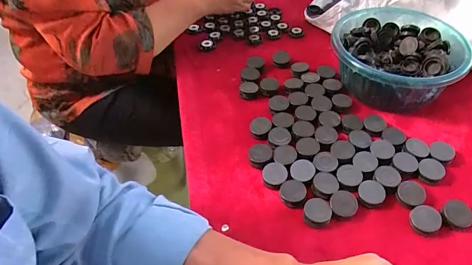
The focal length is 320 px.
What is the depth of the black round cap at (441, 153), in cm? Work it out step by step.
Edges: (429, 152), (455, 152)
Physical size ~ 3.6 cm
Apparent size = 455 - 429 = 26 px
Distance from the camera = focal length * physical size / apparent size = 320 * 3.6 / 26 = 44.3 cm
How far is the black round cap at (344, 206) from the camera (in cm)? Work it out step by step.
Edges: (343, 190), (343, 219)
Physical size ~ 3.5 cm
Apparent size = 219 - 190 = 29 px
Distance from the camera = focal length * physical size / apparent size = 320 * 3.5 / 29 = 38.6 cm
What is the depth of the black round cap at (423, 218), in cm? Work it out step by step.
Edges: (409, 219), (442, 219)
Physical size ~ 3.9 cm
Apparent size = 442 - 409 = 33 px
Distance from the camera = focal length * physical size / apparent size = 320 * 3.9 / 33 = 37.8 cm
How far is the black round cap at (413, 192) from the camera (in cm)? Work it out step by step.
Edges: (396, 194), (426, 194)
Physical size ~ 3.7 cm
Apparent size = 426 - 396 = 30 px
Distance from the camera = focal length * physical size / apparent size = 320 * 3.7 / 30 = 39.5 cm
